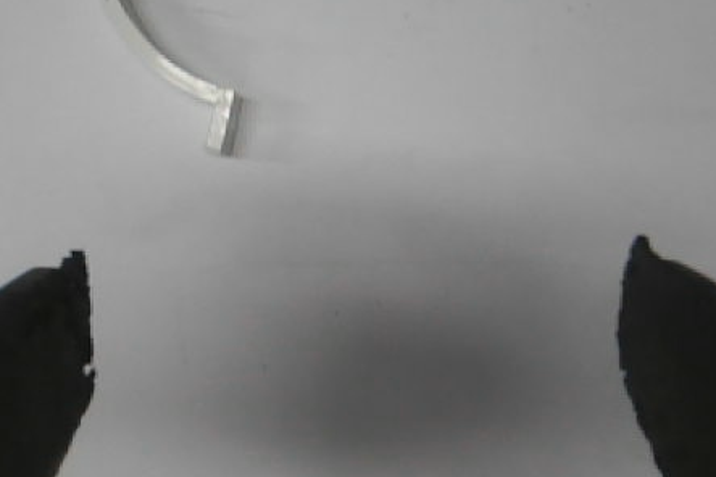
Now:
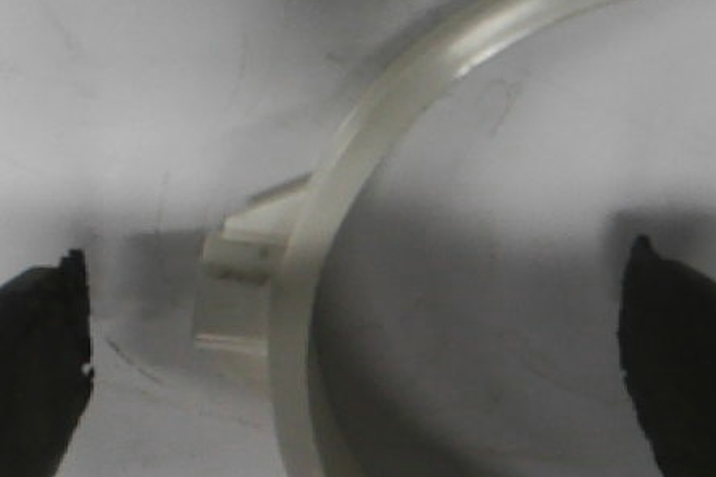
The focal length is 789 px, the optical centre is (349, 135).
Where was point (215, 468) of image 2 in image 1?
[60, 8]
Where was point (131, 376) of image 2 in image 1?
out of view
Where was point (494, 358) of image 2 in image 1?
out of view
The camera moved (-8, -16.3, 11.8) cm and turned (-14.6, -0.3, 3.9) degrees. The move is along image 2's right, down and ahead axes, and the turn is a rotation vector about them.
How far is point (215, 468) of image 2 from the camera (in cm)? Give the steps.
Match in image 1: (60, 8)
Lens distortion: small
With the camera's turn undone = (60, 8) rotated by (14.6, 0.3, -3.9) degrees = (28, -189)
Disparity in y = -189 - 468 = -657 px
Pixels from centre = -189 - 135 = -324 px
Depth = (focal length · move down - pixels from centre · move ahead) / disparity = (789 · (-16.3) - (-324) · 11.8) / (-657) = (-12860.7 - (-3823.2)) / (-657) = -9037.5 / (-657) = 13.8 cm
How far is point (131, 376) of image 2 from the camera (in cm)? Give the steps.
Match in image 1: out of view, so can't triangulate
Depth by eye ≈ 13.6 cm
